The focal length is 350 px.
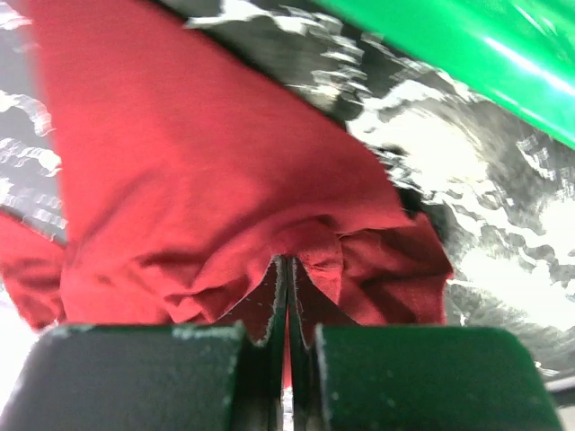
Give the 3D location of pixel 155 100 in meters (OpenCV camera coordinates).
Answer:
(-0.064, -0.057, 0.166)

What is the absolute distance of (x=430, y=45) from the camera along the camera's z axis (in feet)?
0.21

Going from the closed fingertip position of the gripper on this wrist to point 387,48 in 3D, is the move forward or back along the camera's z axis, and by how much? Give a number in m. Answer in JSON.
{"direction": "back", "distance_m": 0.023}

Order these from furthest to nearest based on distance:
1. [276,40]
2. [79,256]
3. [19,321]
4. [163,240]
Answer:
[19,321], [79,256], [163,240], [276,40]

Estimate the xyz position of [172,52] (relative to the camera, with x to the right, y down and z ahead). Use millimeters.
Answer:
(-49, -70, 146)

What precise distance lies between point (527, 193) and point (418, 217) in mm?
46

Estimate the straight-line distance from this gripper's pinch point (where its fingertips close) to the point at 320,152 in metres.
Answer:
0.05

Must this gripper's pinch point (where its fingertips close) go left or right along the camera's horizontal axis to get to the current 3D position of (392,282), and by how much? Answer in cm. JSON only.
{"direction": "right", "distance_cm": 5.1}

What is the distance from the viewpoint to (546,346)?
0.22m

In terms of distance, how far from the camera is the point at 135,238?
23.8 centimetres

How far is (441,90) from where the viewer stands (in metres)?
0.13

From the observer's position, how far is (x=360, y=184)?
0.519 ft

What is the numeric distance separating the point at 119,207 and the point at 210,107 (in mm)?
108

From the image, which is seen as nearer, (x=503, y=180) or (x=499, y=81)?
(x=499, y=81)

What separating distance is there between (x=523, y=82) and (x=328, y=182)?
105mm

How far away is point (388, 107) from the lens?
141mm

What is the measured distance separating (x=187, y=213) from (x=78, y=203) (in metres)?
0.09

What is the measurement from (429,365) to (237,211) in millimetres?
180

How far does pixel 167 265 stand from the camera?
25.1cm

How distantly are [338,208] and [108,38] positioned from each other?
0.414ft

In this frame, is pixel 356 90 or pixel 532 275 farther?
pixel 532 275

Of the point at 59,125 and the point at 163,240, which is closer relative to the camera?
the point at 59,125

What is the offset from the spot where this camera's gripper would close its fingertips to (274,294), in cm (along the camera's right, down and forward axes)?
(-0.3, 0.2, -4.7)

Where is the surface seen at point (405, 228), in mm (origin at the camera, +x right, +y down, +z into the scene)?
(55, 4, 169)

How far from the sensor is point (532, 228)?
0.16m

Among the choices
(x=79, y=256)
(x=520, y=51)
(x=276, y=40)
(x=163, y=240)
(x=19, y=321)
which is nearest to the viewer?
(x=520, y=51)

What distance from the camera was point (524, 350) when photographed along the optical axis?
0.109 ft
